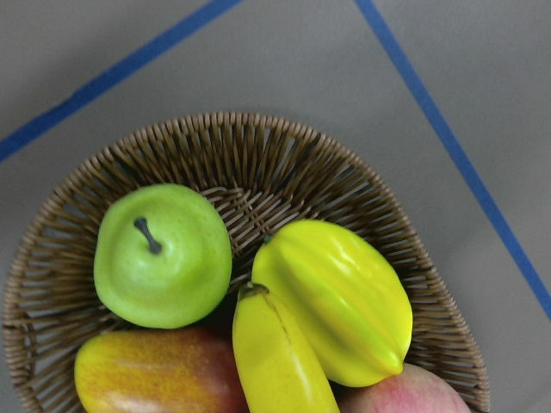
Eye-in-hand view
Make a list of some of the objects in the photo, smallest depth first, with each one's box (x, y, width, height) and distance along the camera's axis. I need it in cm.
1. green apple: [94, 183, 138, 146], 16.1 cm
2. yellow banana: [232, 283, 107, 130], 16.7 cm
3. yellow banana: [252, 219, 160, 168], 19.8 cm
4. red yellow mango: [75, 326, 173, 87], 19.9 cm
5. brown wicker basket: [3, 113, 487, 299], 24.0 cm

